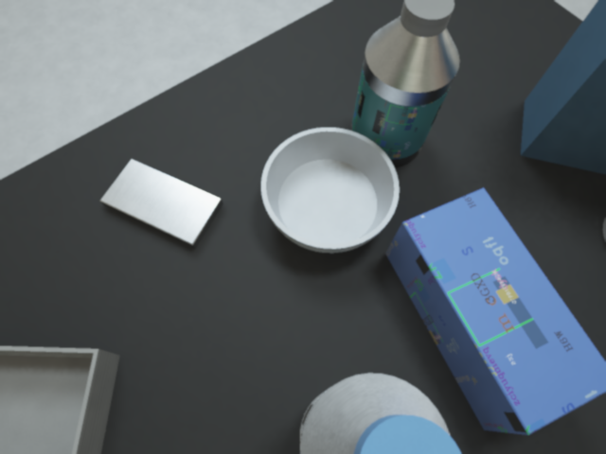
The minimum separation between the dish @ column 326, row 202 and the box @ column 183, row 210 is 4 cm.
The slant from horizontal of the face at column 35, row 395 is 0°.
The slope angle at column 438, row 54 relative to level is 54°.
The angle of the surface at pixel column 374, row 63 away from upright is 35°.
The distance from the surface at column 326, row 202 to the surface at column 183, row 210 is 12 cm.
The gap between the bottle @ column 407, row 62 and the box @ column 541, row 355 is 7 cm.
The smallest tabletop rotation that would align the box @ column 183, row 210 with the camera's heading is 65°.
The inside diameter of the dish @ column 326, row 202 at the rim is 10 cm.
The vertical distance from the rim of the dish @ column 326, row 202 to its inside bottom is 3 cm.
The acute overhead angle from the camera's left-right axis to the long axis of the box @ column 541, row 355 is 66°.
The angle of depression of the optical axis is 67°.
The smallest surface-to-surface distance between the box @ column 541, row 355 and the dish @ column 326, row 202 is 1 cm.
